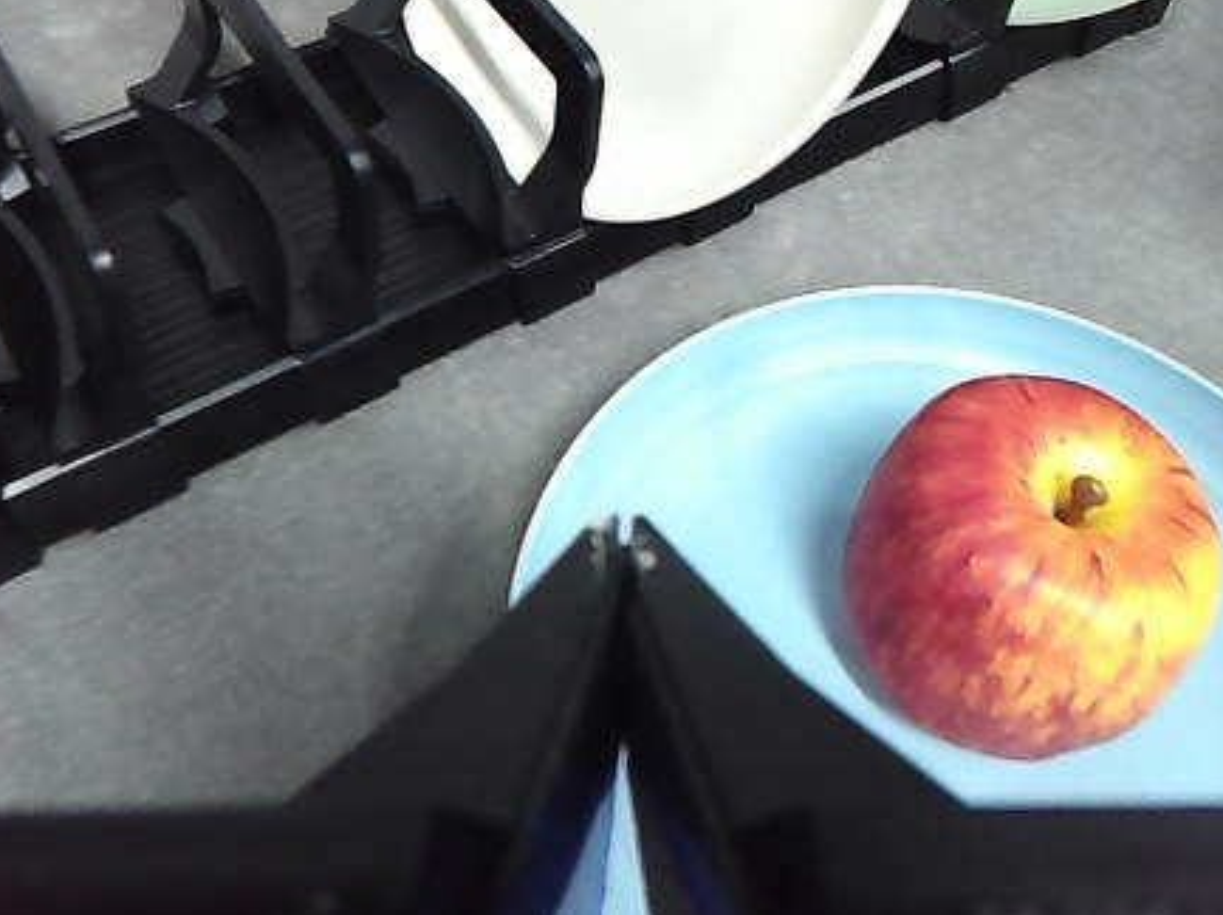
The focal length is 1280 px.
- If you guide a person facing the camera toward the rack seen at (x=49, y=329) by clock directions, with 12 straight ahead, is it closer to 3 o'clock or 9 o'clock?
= 3 o'clock
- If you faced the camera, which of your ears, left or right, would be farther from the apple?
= right
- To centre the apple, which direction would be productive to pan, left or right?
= right
